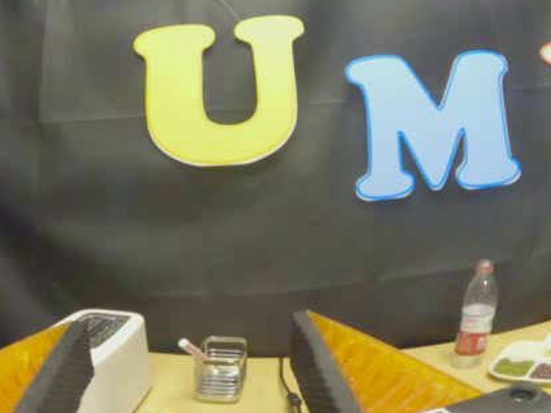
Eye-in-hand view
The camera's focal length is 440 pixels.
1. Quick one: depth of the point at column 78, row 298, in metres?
0.838 m
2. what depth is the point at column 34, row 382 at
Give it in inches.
4.0 in
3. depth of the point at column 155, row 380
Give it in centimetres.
75.0 cm
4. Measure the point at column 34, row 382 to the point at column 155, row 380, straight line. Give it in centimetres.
74.2 cm
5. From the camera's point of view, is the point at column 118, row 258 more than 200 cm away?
No
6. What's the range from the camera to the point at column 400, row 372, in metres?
0.116 m
